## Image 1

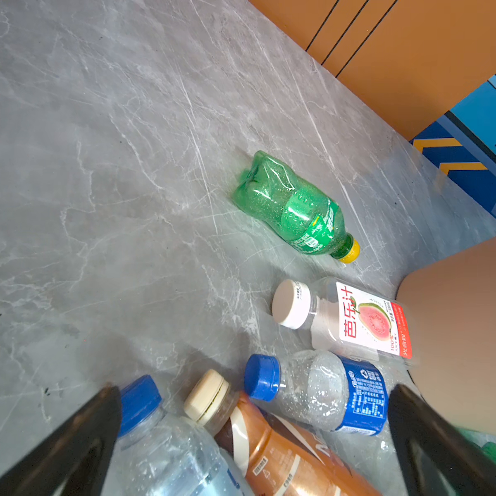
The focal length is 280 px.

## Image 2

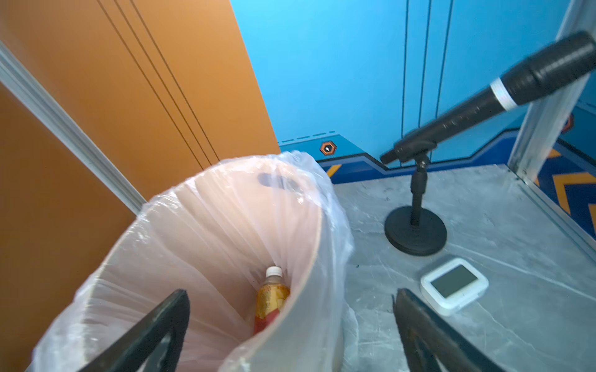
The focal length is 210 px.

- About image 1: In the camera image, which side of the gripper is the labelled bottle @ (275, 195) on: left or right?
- right
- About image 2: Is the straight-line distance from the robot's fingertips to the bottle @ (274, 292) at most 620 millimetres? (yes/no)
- yes
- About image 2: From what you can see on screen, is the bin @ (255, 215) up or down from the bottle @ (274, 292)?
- up
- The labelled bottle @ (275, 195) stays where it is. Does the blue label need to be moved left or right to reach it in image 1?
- left
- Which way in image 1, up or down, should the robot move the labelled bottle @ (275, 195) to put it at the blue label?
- down
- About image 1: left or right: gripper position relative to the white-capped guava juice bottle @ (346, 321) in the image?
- left
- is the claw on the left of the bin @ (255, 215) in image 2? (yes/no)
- no
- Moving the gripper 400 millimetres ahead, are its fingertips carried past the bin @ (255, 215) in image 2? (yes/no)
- yes
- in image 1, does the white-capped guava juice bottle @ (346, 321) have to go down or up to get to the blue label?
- down
